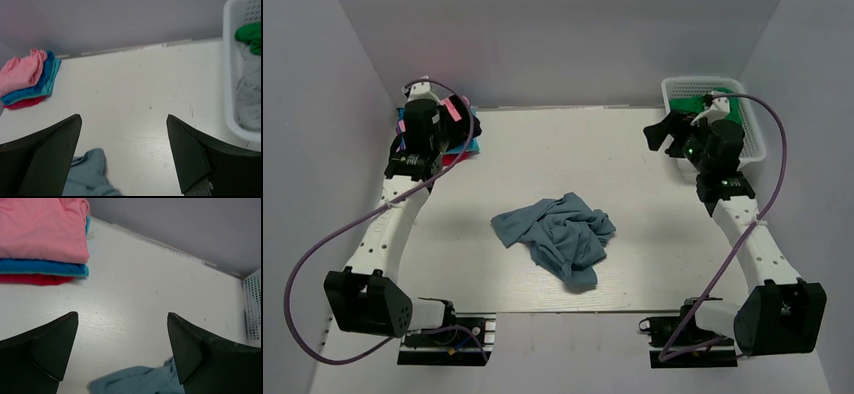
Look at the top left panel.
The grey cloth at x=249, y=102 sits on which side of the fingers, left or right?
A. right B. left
A
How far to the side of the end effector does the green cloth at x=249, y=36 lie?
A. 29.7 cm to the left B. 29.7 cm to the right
B
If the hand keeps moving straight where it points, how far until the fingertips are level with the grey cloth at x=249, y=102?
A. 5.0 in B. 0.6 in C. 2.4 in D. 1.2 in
A
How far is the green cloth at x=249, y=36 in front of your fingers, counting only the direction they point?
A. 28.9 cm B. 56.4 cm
A
